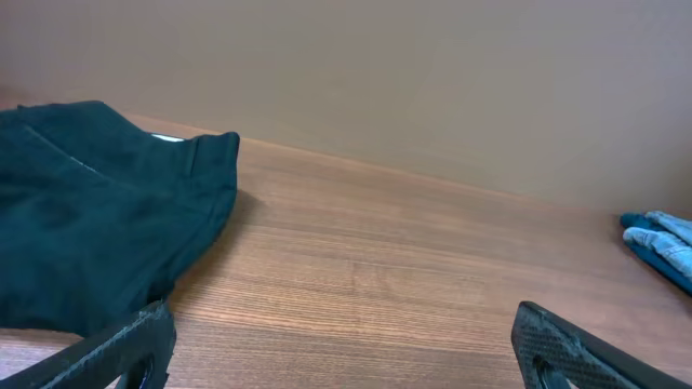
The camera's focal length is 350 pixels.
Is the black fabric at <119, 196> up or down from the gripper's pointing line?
Down.
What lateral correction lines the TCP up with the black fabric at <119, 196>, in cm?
21.2 centimeters left.
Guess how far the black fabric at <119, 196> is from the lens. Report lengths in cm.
32.4 centimeters.
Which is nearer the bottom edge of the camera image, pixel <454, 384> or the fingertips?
Pixel <454, 384>.
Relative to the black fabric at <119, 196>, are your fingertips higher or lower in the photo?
Lower.
